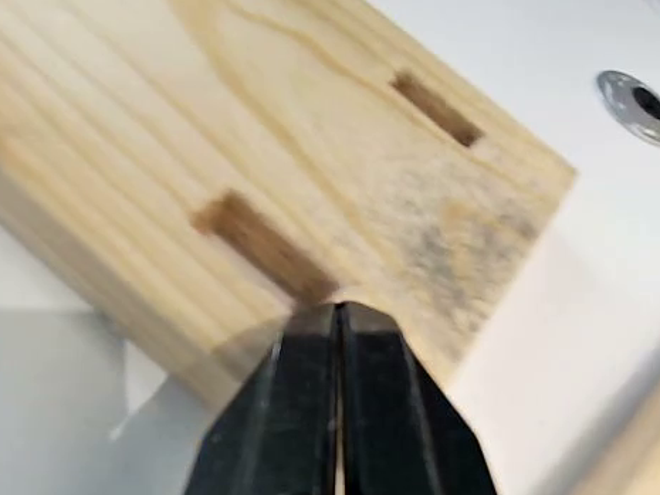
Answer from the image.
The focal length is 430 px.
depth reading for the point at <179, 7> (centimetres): 14
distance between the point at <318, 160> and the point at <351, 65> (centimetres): 5
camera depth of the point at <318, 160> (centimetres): 13
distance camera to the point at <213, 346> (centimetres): 9
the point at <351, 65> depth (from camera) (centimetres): 16
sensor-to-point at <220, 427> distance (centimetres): 6
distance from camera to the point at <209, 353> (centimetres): 9
